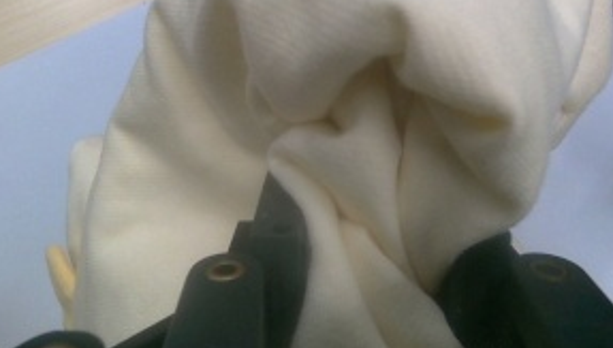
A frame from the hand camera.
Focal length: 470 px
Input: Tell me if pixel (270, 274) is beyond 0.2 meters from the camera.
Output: No.
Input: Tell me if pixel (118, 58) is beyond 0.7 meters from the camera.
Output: No.
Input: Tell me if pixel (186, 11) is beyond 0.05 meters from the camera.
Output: Yes.
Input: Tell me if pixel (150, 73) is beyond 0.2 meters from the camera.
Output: No.
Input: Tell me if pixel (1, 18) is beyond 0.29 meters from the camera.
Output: Yes.
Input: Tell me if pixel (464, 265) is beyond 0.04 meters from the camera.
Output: Yes.
